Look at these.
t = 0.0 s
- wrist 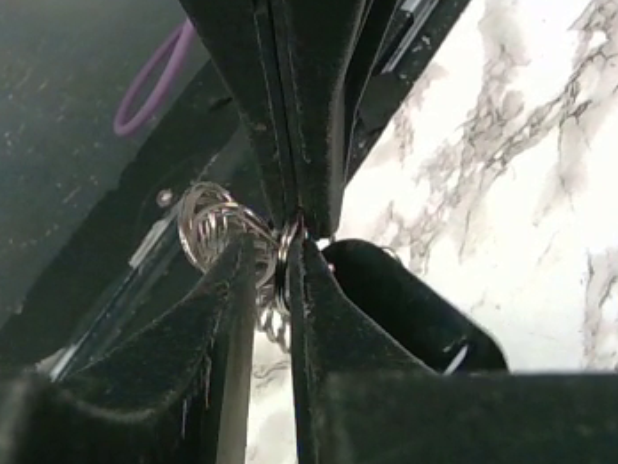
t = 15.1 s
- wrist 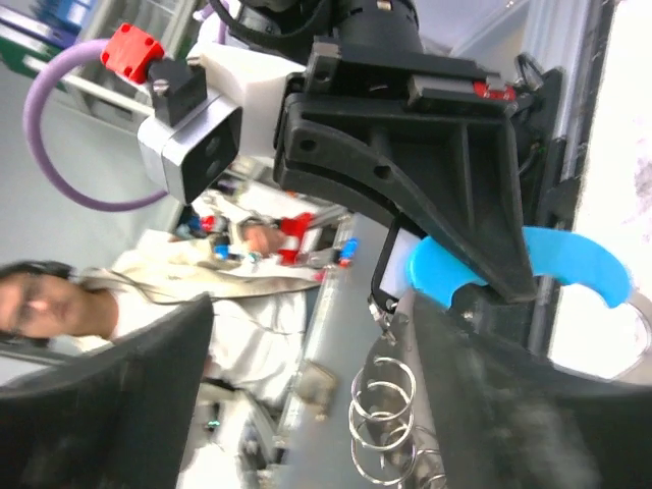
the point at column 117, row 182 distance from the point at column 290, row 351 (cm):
188.4
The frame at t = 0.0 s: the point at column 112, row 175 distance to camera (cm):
48.4
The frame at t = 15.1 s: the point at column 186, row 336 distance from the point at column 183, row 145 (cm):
7.7
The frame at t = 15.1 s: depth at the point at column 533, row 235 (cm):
18.4
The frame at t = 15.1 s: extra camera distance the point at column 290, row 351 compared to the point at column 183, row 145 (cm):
91.7
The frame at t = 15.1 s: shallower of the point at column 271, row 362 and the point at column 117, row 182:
point at column 271, row 362
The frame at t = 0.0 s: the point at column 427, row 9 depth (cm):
47.0
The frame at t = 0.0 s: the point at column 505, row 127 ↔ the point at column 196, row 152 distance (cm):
20.1
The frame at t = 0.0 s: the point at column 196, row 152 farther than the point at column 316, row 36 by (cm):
35.8
